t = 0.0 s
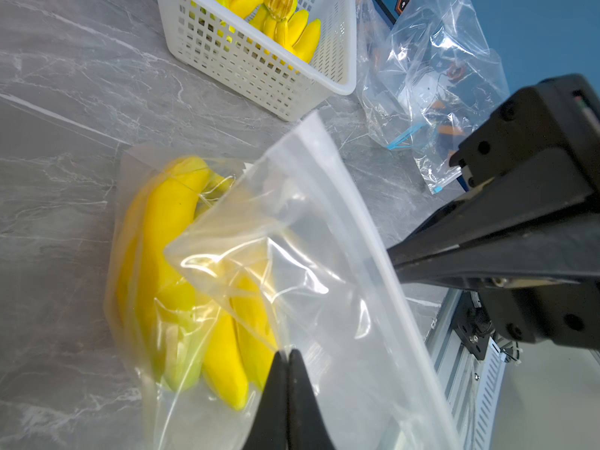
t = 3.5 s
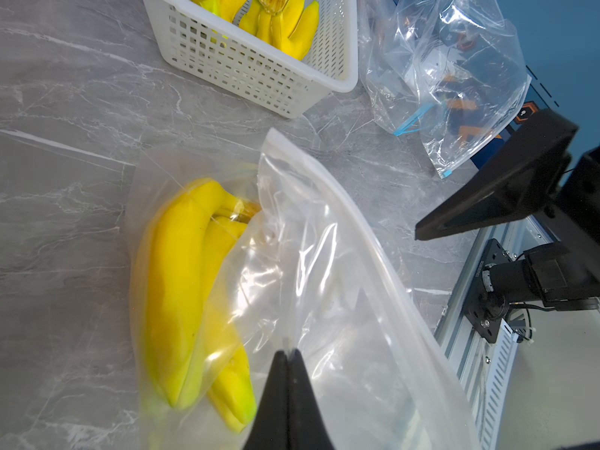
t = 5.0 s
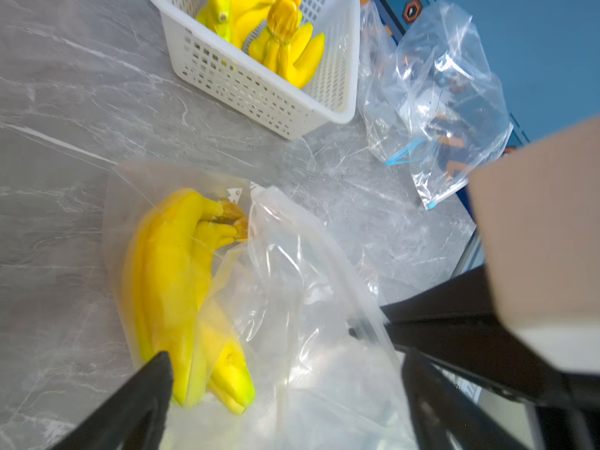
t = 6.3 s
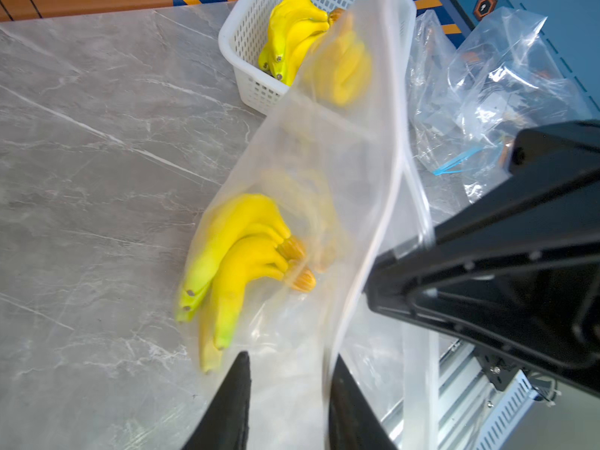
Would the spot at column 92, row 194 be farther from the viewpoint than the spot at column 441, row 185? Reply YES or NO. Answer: NO
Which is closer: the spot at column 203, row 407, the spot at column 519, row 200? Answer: Between the spot at column 519, row 200 and the spot at column 203, row 407, the nearer to the camera turns out to be the spot at column 519, row 200.
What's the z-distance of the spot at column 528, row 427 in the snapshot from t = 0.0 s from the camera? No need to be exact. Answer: The distance between the camera and the spot at column 528, row 427 in the snapshot from t = 0.0 s comes out to 0.42 metres.
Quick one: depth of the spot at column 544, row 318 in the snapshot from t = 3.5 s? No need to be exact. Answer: The spot at column 544, row 318 in the snapshot from t = 3.5 s lies at roughly 0.53 metres from the camera.
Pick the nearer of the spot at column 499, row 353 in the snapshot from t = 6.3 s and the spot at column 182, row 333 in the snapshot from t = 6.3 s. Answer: When the spot at column 499, row 353 in the snapshot from t = 6.3 s and the spot at column 182, row 333 in the snapshot from t = 6.3 s are compared by distance to the camera, the closer is the spot at column 499, row 353 in the snapshot from t = 6.3 s.
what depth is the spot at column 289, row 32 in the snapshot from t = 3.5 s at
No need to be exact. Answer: From where the picture was taken, the spot at column 289, row 32 in the snapshot from t = 3.5 s is about 0.39 metres away.
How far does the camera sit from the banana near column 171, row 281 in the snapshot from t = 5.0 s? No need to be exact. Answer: The banana near column 171, row 281 in the snapshot from t = 5.0 s sits 0.18 metres from the camera.
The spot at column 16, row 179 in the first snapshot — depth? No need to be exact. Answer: The estimated depth of the spot at column 16, row 179 in the first snapshot from the camera is 0.20 metres.
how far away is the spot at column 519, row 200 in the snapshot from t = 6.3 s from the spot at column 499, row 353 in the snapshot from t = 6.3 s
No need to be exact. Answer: Between the spot at column 499, row 353 in the snapshot from t = 6.3 s and the spot at column 519, row 200 in the snapshot from t = 6.3 s, the distance is 0.05 metres.
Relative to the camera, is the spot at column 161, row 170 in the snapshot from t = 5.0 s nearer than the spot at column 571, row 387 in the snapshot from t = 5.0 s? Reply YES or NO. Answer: NO
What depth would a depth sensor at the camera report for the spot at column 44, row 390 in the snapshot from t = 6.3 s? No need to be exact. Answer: As far as I can tell, the spot at column 44, row 390 in the snapshot from t = 6.3 s is 0.25 metres from the camera.
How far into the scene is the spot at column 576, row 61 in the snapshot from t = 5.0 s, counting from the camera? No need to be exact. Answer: The spot at column 576, row 61 in the snapshot from t = 5.0 s appears at a camera distance of 0.49 metres.
